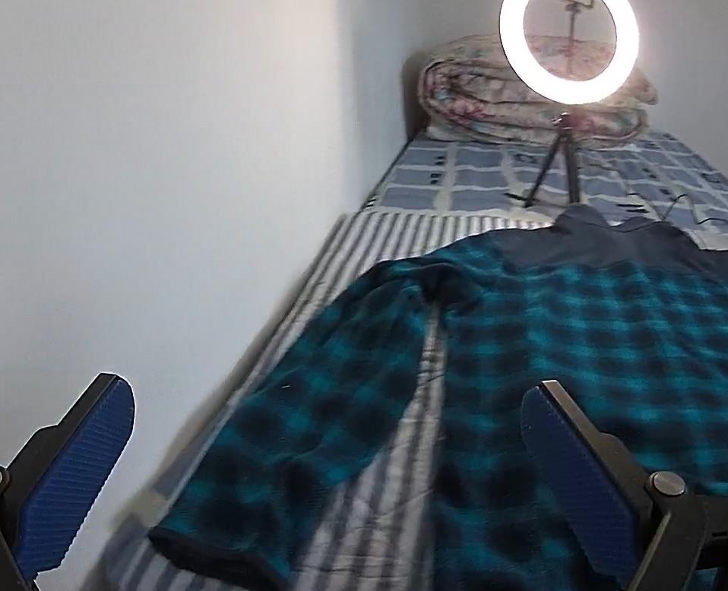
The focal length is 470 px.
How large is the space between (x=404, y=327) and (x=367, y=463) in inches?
6.54

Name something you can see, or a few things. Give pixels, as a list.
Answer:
- striped bed [398,247]
- white wall [18,149]
- tripod [569,31]

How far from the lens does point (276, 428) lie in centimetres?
41.4

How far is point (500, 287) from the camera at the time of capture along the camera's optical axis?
0.600m

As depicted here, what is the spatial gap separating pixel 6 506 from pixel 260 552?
282mm

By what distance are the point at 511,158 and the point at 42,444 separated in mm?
1190

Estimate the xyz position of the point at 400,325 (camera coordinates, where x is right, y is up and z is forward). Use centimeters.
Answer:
(4.0, -3.3, 51.2)

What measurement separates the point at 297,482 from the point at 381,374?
0.148m

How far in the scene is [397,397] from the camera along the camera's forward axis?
1.470 feet

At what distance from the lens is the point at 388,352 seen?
48.9 centimetres

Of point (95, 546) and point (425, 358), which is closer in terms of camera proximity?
point (95, 546)

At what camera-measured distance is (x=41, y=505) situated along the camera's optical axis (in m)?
0.063

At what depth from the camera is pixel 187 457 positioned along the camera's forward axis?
0.404m

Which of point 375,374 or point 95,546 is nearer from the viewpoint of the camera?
point 95,546

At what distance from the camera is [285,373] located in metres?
0.477

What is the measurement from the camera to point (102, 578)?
29.9 centimetres

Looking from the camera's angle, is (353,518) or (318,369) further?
(318,369)

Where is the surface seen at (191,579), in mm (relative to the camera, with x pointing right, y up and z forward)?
(-125, -222, 295)
